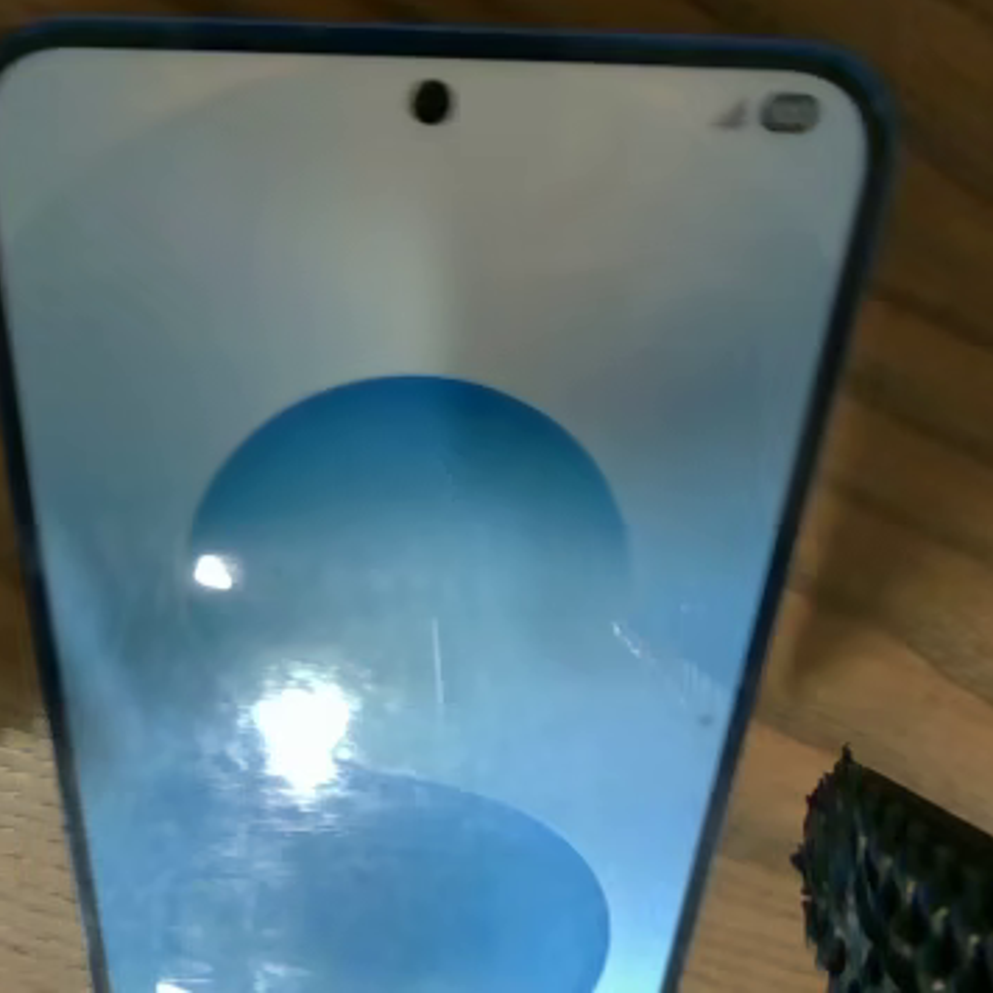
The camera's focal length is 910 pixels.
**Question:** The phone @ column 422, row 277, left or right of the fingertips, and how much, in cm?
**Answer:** right 0.5

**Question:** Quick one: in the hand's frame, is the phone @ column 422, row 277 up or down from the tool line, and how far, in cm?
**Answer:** up 5.4

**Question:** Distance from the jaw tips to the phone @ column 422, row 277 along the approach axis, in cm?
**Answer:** 1.1

